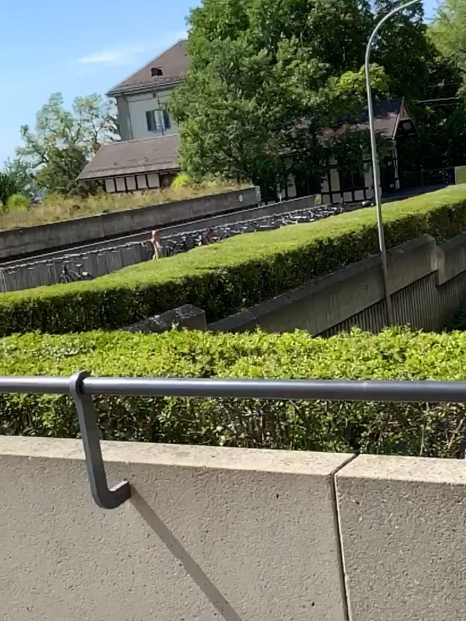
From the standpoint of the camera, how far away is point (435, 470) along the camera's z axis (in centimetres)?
227

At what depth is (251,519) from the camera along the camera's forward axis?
8.31 ft

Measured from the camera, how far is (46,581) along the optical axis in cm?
296

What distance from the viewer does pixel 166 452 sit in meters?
2.67

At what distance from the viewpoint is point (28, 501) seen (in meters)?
2.91

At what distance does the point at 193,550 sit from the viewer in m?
2.65
